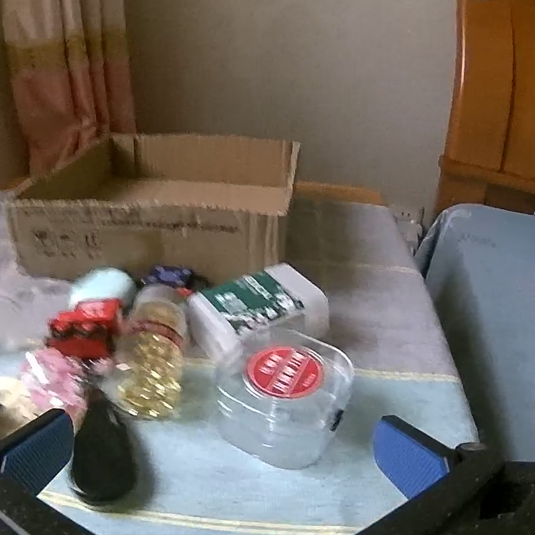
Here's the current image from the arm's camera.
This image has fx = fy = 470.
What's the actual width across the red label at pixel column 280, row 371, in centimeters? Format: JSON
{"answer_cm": 4.5}
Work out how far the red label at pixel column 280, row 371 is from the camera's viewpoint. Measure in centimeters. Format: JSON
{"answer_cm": 26.9}
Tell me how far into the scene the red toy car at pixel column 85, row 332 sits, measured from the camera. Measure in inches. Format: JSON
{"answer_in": 12.4}
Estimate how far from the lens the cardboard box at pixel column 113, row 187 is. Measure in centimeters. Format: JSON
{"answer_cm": 57.5}
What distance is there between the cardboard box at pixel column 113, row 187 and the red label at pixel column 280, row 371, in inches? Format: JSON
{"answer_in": 15.8}
